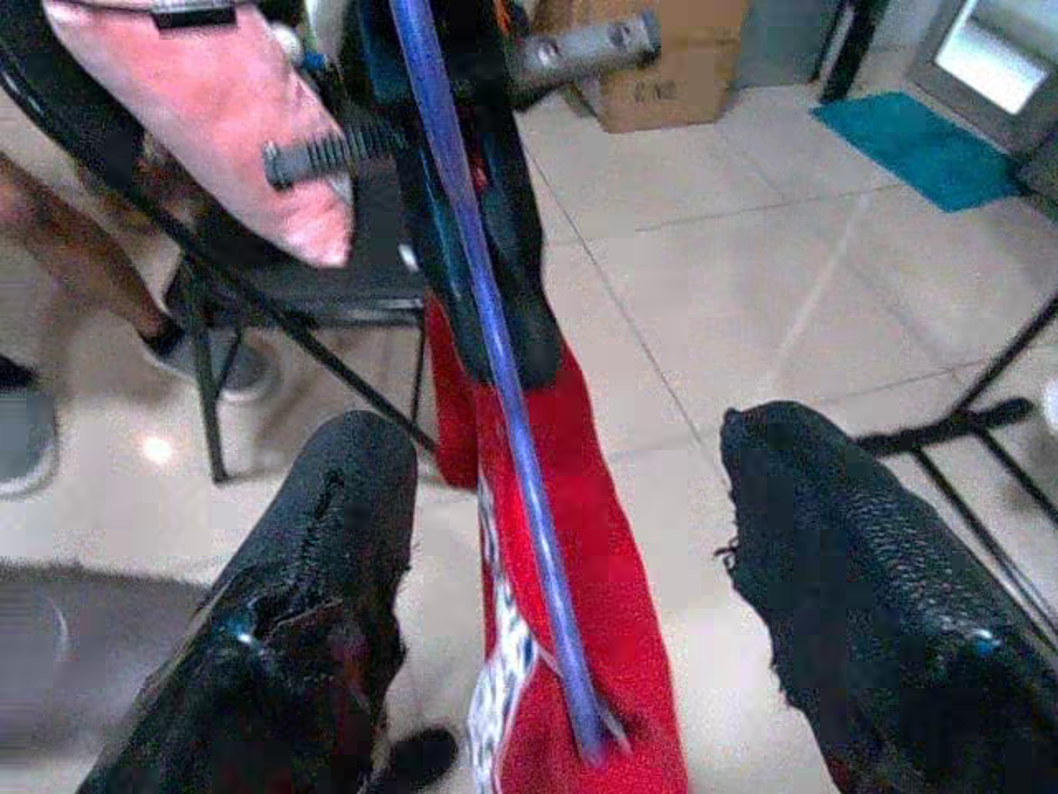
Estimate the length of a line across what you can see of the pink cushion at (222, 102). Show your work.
Real size: about 16.7 cm
Edges: (172, 153), (280, 46)
Size in the image = sqrt((280 - 172)^2 + (153 - 46)^2) = 152 px
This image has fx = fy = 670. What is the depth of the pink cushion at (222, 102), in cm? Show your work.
Depth = focal length * real size / size in the image = 670 * 16.7 / 152 = 73.6 cm
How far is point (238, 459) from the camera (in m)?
1.060
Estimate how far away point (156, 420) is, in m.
1.103
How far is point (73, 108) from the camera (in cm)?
63.1
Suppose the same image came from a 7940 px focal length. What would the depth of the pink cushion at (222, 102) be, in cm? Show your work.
Depth = focal length * real size / size in the image = 7940 * 16.7 / 152 = 872.4 cm
